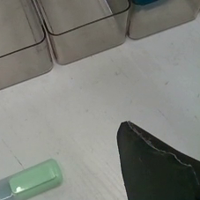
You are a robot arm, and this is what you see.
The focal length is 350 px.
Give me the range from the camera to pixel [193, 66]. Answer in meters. Approximately 0.353 metres
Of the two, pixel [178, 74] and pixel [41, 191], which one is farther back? Pixel [178, 74]
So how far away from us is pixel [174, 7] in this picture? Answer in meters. Approximately 0.334 metres
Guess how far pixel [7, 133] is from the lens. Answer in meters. Approximately 0.326 metres
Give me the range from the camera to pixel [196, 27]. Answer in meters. Approximately 0.369 metres
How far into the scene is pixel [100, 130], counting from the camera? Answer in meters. Approximately 0.328 metres
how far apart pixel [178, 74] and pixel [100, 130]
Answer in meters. Approximately 0.095 metres
